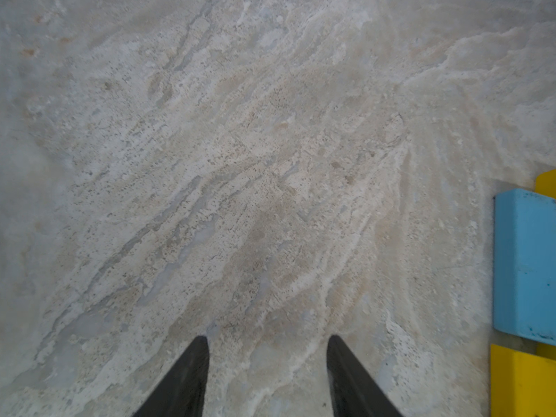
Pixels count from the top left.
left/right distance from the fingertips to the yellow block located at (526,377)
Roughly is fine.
0.14 m to the right
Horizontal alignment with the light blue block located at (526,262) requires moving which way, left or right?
right
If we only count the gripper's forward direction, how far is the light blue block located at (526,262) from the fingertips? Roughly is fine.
0.05 m
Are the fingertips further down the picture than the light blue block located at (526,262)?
yes
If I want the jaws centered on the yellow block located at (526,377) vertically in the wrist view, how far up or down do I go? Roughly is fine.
0.05 m down
